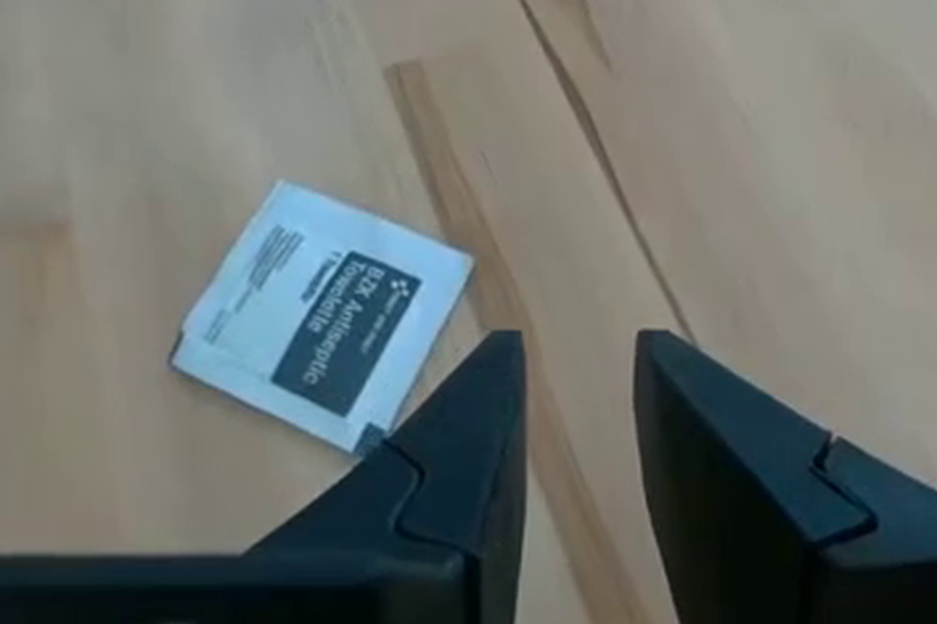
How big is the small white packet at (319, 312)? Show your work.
True span ≈ 5.2 cm
Opposite edges: (270, 411), (368, 215)
Span in pixels = √((368 - 270)² + (411 - 215)²) = 219 px
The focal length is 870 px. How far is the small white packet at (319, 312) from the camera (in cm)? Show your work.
Distance = focal length · true span / span in pixels = 870 · 5.2 / 219 = 20.7 cm
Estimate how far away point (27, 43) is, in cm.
24.6
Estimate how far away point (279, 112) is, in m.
0.232
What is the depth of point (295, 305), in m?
0.205
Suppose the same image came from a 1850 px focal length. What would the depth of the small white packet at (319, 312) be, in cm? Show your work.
Distance = focal length · true span / span in pixels = 1850 · 5.2 / 219 = 43.9 cm
